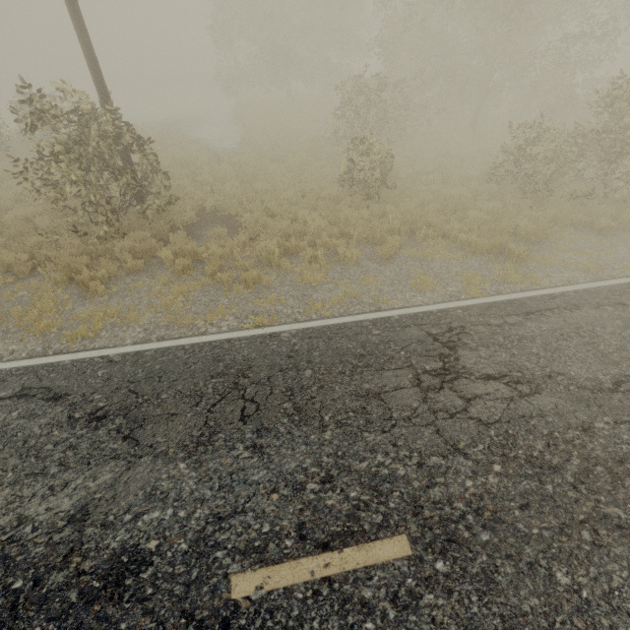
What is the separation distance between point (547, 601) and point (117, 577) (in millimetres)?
4003

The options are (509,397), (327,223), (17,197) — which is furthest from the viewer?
(17,197)

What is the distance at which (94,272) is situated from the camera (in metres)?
7.14

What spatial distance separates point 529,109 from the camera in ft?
59.1

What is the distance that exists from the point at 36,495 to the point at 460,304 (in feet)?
23.2

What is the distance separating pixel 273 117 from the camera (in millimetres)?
22812

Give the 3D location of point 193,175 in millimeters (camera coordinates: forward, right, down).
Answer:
(12438, -4800, -5500)

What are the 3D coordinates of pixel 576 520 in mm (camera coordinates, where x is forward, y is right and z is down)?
(3340, 2771, 2176)

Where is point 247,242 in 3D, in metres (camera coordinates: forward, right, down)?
(8.67, -1.86, -1.99)

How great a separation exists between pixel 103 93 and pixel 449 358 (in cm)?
1022

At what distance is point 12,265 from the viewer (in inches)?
313

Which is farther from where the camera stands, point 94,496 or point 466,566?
point 94,496

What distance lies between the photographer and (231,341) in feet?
18.4

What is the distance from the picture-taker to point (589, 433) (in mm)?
4090

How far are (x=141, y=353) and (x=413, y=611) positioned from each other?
505cm

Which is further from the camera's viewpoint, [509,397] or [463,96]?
[463,96]

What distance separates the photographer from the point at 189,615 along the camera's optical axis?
280 cm

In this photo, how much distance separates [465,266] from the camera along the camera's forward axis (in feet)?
25.6

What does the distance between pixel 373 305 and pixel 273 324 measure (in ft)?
6.97

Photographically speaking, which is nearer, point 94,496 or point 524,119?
point 94,496

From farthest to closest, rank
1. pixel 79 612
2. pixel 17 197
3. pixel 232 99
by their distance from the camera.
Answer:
pixel 232 99, pixel 17 197, pixel 79 612
